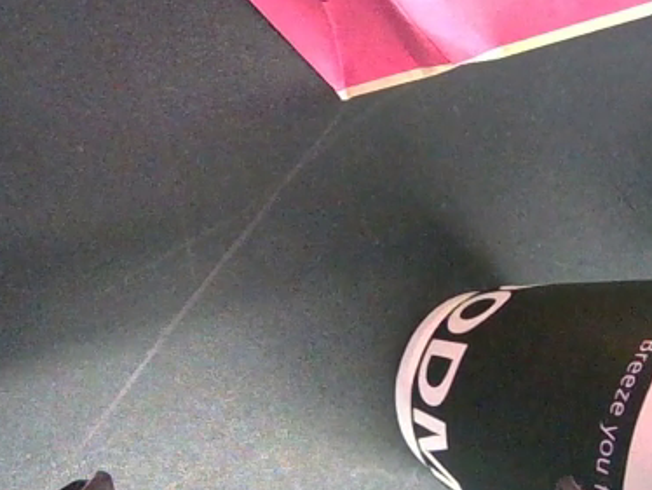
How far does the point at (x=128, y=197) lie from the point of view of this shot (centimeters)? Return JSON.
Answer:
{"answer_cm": 17.1}
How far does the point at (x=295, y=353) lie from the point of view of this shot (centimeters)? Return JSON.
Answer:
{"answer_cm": 19.0}
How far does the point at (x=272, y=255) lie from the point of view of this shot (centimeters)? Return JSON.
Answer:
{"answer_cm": 18.7}
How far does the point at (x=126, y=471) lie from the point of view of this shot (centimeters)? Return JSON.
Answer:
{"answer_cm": 17.0}
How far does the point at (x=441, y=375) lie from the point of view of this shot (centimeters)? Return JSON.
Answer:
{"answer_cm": 18.0}
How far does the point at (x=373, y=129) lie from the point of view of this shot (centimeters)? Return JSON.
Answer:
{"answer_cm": 20.0}
